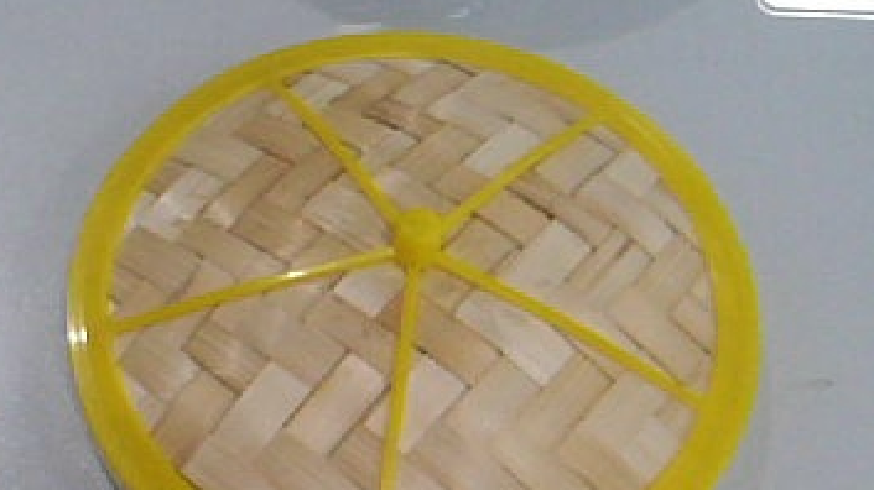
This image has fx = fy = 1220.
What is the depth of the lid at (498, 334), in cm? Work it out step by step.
True size ≈ 21.5 cm
Endpoints: (70, 334), (756, 334)
Size in the image = 756 - 70 = 686 px
Distance from the camera = focal length · true size / size in the image = 1220 · 21.5 / 686 = 38.2 cm
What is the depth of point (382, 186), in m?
0.387
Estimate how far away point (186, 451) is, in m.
0.359
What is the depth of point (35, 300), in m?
0.409
